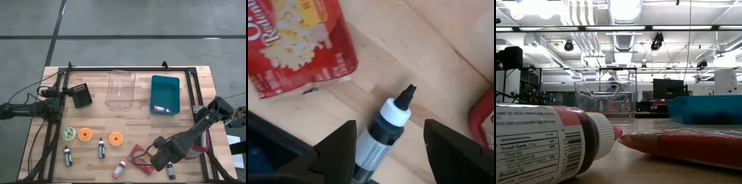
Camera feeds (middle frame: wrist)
Question: What's the approach-axis offset to the red popcorn packet at (279, 32) from the fingertips? In cm, please. Reply in plain English.
Answer: Looks like 8.3 cm.

Question: Which way is the red popcorn packet at (279, 32) from the gripper, left or right? Reply in plain English.
Answer: It's left for the red popcorn packet at (279, 32).

Question: If I want the jaws centered on the red popcorn packet at (279, 32) vertically in the wrist view, how far up or down do I go? In cm, please. Reply in plain English.
Answer: 4.3 cm up in the wrist view.

